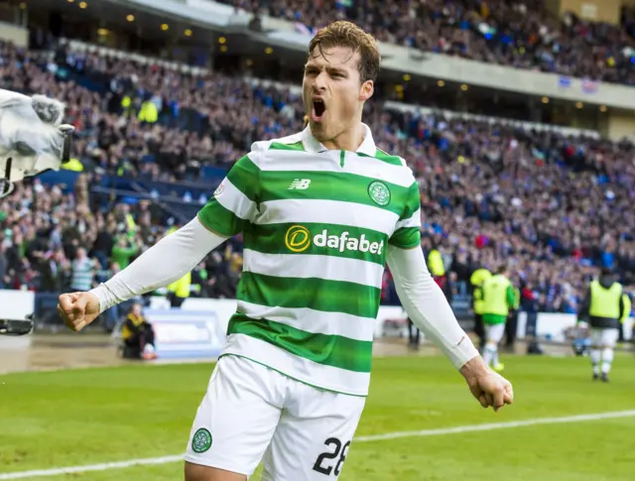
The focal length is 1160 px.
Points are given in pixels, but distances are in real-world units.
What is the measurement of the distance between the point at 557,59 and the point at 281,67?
19087 millimetres

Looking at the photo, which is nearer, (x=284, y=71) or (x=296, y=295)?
(x=296, y=295)

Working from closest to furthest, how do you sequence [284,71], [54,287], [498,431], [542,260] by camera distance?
1. [498,431]
2. [54,287]
3. [542,260]
4. [284,71]

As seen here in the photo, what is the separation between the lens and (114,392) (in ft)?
51.4

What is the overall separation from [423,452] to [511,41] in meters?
55.8

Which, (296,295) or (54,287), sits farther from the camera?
(54,287)

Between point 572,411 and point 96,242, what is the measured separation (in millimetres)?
13857

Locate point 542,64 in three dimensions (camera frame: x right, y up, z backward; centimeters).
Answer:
(1238, 967, -6406)

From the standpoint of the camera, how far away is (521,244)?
45594 millimetres

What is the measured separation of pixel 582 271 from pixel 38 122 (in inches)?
1628

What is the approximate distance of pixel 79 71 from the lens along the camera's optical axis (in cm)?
3828

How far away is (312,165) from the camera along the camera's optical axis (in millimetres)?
4703

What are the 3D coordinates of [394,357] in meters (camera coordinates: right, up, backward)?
(1.65, -2.51, -24.91)

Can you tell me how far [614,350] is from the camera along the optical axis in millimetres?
34312

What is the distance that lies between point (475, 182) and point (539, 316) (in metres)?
13.0

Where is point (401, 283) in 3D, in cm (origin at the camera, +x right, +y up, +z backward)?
(37, -19, -507)

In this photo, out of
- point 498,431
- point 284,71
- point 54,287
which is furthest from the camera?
point 284,71

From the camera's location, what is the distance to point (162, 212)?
3158cm

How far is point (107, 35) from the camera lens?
154ft

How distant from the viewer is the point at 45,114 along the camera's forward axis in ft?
18.9

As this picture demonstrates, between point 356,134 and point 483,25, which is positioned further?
point 483,25

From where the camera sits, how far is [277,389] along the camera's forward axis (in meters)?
4.48

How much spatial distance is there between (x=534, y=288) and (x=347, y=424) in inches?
1433
